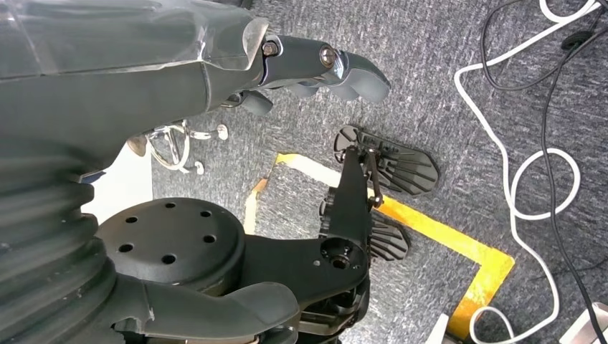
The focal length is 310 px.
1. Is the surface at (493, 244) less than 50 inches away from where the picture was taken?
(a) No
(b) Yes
b
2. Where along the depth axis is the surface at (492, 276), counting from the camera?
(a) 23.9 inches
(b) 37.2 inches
a
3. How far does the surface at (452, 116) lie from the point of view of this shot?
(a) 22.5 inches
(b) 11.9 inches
a
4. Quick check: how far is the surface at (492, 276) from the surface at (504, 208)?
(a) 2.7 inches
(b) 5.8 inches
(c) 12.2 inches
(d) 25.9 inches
b
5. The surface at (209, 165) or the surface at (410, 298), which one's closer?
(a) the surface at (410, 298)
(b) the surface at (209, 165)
a
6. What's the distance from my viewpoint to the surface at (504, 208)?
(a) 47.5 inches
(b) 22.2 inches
b
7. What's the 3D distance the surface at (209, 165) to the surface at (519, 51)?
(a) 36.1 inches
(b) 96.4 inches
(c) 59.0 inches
a
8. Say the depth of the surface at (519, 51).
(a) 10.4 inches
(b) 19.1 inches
b
